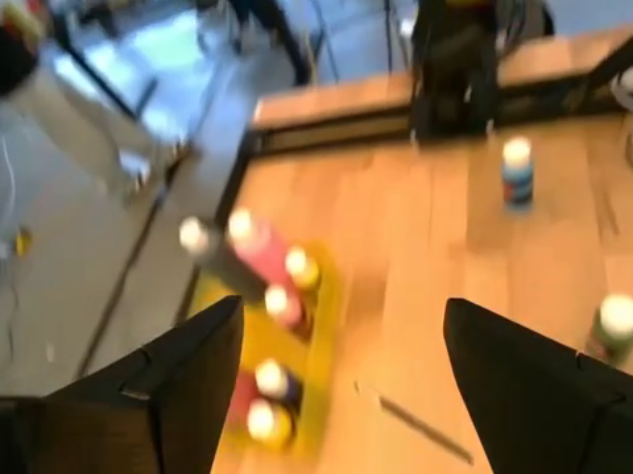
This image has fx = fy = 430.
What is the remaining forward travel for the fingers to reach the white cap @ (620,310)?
about 20.2 centimeters

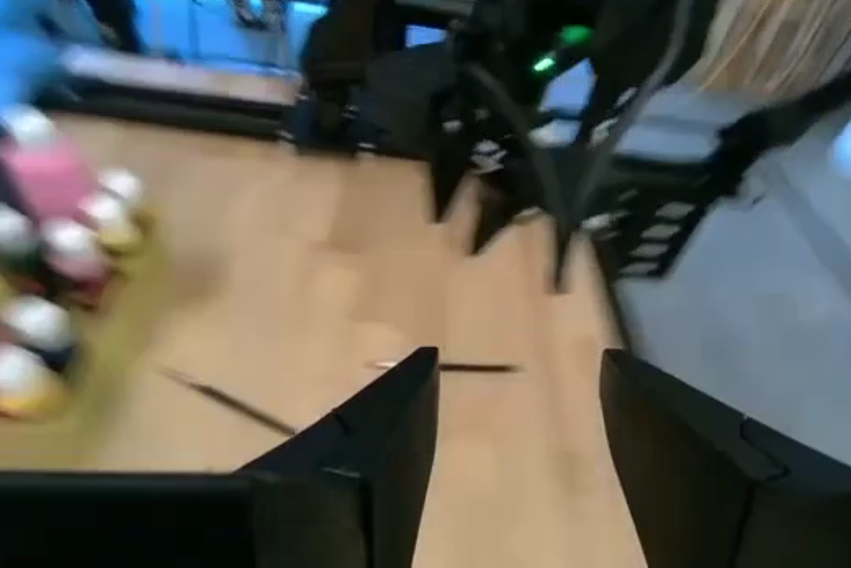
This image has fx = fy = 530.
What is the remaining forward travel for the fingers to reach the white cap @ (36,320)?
about 23.6 centimeters

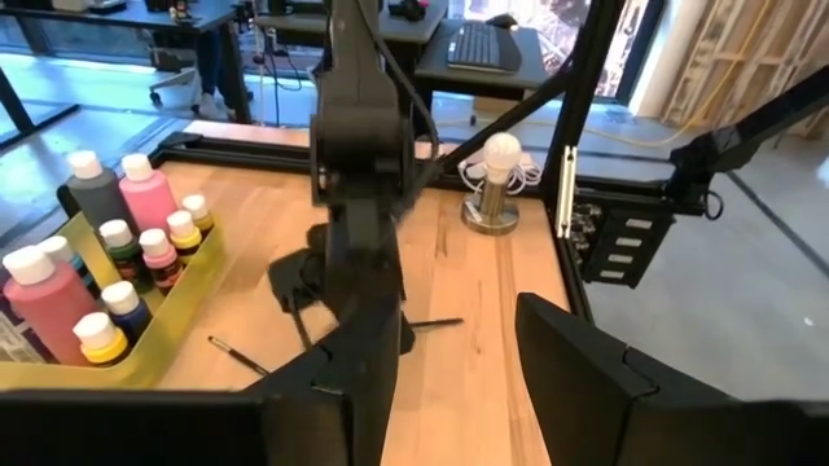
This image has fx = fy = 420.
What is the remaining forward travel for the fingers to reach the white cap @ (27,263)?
about 22.8 centimeters

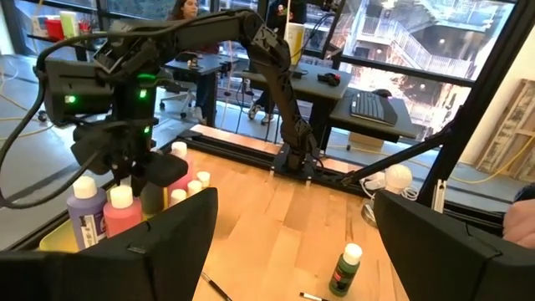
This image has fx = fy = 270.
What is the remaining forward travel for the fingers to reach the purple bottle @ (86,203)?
about 23.5 centimeters

